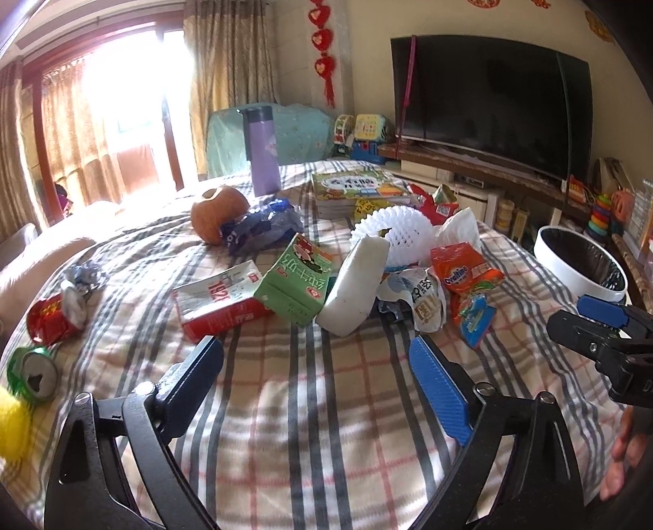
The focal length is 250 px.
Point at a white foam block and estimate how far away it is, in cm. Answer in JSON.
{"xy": [355, 285], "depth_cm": 17.5}
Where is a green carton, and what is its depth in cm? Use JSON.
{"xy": [296, 281], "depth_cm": 19.0}
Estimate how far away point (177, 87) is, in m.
1.61
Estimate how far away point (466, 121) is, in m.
1.02
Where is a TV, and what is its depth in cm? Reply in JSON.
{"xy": [490, 102], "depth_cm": 84.6}
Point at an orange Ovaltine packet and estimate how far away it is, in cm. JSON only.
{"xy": [465, 273], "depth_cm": 18.5}
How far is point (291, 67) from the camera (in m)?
1.95
